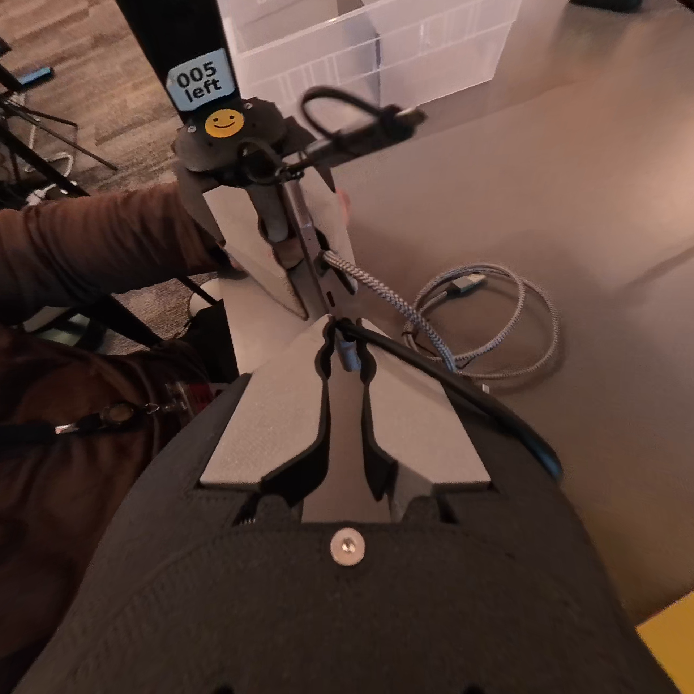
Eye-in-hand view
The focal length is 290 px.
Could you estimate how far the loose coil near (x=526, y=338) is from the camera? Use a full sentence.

Seen from the camera, the loose coil near (x=526, y=338) lies at a depth of 241 mm.

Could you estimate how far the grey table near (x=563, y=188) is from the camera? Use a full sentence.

Seen from the camera, the grey table near (x=563, y=188) lies at a depth of 276 mm.

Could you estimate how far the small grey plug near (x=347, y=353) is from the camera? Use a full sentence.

Seen from the camera, the small grey plug near (x=347, y=353) lies at a depth of 149 mm.

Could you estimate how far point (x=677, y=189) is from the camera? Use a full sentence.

Seen from the camera, point (x=677, y=189) lies at a depth of 258 mm.

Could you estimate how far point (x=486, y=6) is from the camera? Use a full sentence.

Seen from the camera, point (x=486, y=6) lies at a depth of 262 mm.

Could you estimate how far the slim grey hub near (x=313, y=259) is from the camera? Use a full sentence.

Seen from the camera, the slim grey hub near (x=313, y=259) lies at a depth of 147 mm.

